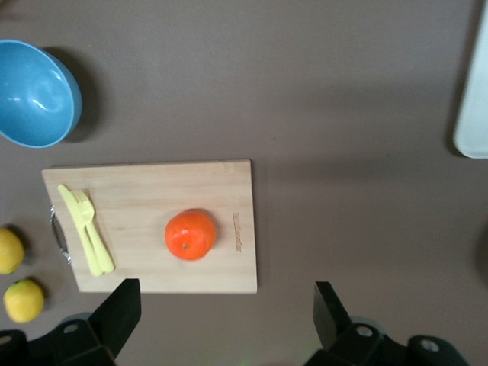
side shift to align with the orange seen at (191, 230)	70 mm left
gripper move toward the wooden board seen at (136, 198)	166 mm left, 15 mm up and 309 mm forward
the orange seen at (191, 230) ahead of fingertips along the gripper's pointing direction	260 mm
